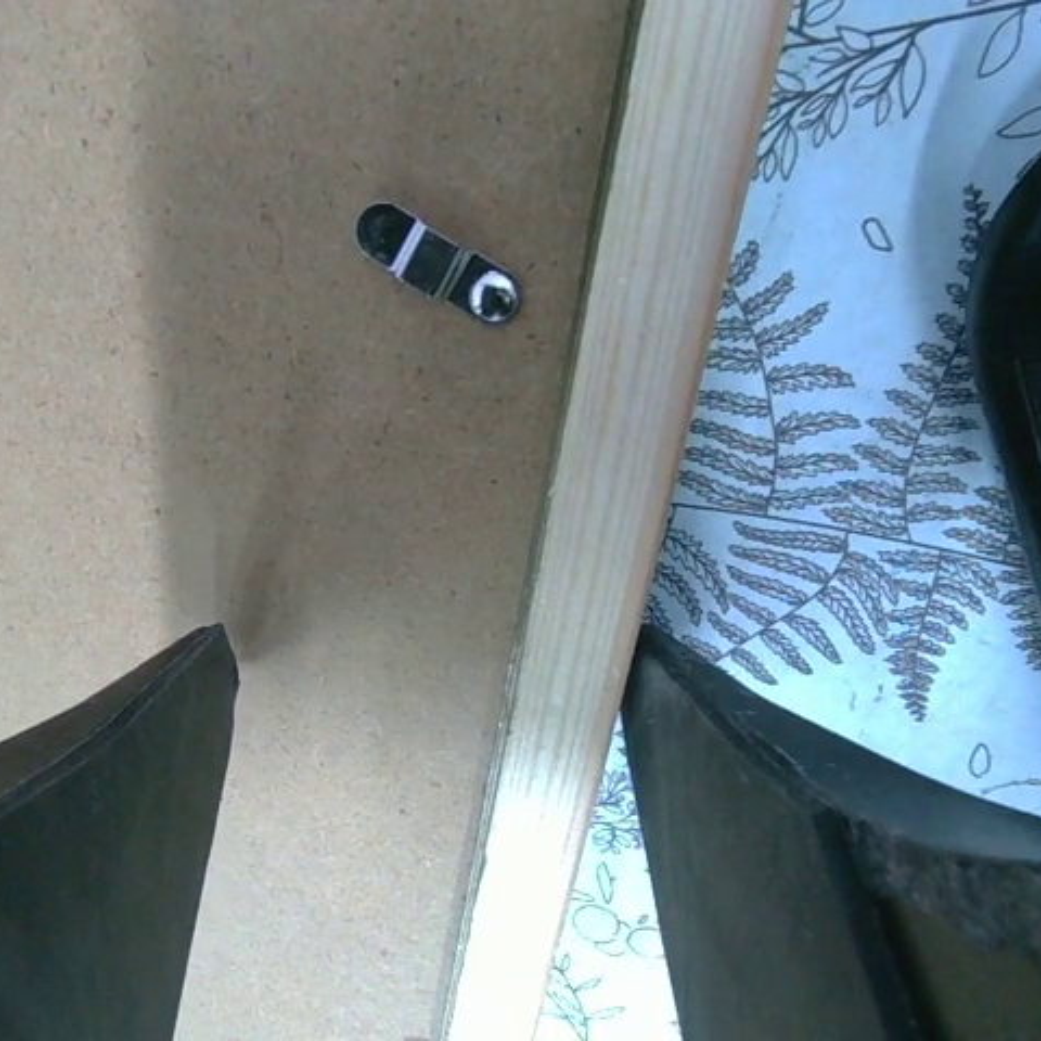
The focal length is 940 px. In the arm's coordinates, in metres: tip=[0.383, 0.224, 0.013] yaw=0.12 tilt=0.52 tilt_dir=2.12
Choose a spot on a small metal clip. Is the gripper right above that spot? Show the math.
Small metal clip: at (428, 261)
Spot straight below the gripper: (427, 635)
Error right in the picture ≈ 0.001 m
Error up in the picture ≈ 0.059 m
Picture right, in the arm's axes = (cos(yaw), sin(yaw)) = (cos(0.12), sin(0.12)) = (0.993, 0.120)
Picture up, in the arm's axes = (-sin(yaw), cos(yaw)) = (-0.120, 0.993)
Move = error right × picture right + error up × picture up = 0.001 × (0.993, 0.120) + 0.059 × (-0.120, 0.993) = (-0.006, 0.059) m
Target = tip + move = (0.383, 0.224) + (-0.006, 0.059) = (0.377, 0.283) m
Length of the move = √((-0.006)² + 0.059²) = 0.059 m
Lined up (within 0.02 m)? 0.059 ≥ 0.02, so no
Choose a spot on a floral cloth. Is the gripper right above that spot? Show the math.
Floral cloth: at (842, 584)
Spot straight below the gripper: (427, 635)
Error right in the picture ≈ 0.062 m
Error up in the picture ≈ 0.013 m
Picture right, in the arm's axes = (cos(yaw), sin(yaw)) = (cos(0.12), sin(0.12)) = (0.993, 0.120)
Picture up, in the arm's axes = (-sin(yaw), cos(yaw)) = (-0.120, 0.993)
Move = error right × picture right + error up × picture up = 0.062 × (0.993, 0.120) + 0.013 × (-0.120, 0.993) = (0.060, 0.020) m
Target = tip + move = (0.383, 0.224) + (0.060, 0.020) = (0.443, 0.244) m
Length of the move = √(0.060² + 0.020²) = 0.063 m
Lined up (within 0.02 m)? 0.063 ≥ 0.02, so no
